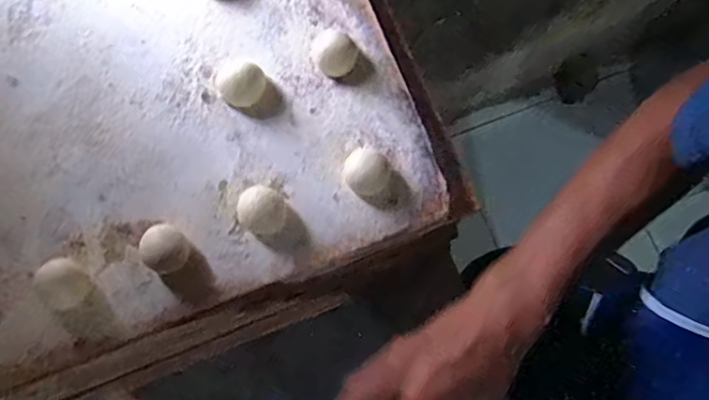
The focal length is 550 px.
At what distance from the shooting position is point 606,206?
379 mm

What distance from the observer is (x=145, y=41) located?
421 millimetres

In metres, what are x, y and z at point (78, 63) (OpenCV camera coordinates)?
(-0.211, -0.104, 0.419)

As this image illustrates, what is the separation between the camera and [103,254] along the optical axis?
1.261 feet

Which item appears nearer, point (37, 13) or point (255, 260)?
point (255, 260)

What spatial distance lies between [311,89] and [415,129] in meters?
0.082

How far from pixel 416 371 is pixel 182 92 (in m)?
0.261

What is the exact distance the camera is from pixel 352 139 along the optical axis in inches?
15.69

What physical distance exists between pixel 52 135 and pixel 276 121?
16.7cm

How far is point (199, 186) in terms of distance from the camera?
1.296ft

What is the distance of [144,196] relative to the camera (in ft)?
1.295

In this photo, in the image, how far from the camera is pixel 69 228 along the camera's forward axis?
15.45 inches

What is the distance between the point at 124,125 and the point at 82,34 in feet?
0.276

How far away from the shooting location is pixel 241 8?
42.3 centimetres

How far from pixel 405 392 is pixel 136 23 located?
0.336m

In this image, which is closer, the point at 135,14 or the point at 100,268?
the point at 100,268

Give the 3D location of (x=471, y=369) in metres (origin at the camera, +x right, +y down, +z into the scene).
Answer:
(0.076, 0.111, 0.360)

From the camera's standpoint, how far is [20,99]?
1.358ft

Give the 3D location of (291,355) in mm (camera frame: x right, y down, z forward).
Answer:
(-67, 165, 586)

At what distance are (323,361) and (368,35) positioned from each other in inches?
13.62
